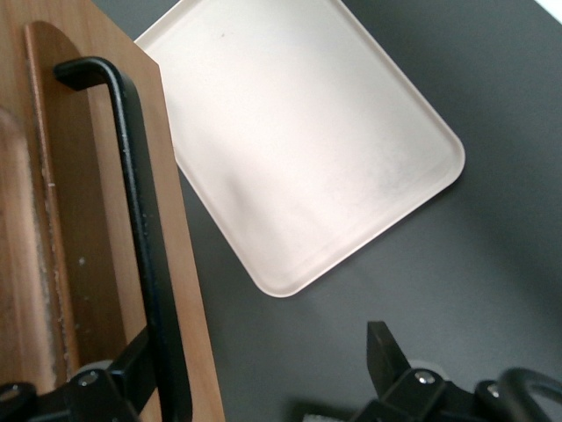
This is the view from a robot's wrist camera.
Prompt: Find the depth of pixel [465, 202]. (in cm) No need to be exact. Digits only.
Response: 37

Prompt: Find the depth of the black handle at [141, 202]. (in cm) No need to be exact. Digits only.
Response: 14

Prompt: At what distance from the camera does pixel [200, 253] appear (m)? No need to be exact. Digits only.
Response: 0.42

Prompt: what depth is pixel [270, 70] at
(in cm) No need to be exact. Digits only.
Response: 42

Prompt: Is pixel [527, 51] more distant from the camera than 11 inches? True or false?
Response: True.

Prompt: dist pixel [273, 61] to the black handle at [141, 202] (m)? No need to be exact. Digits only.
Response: 0.34

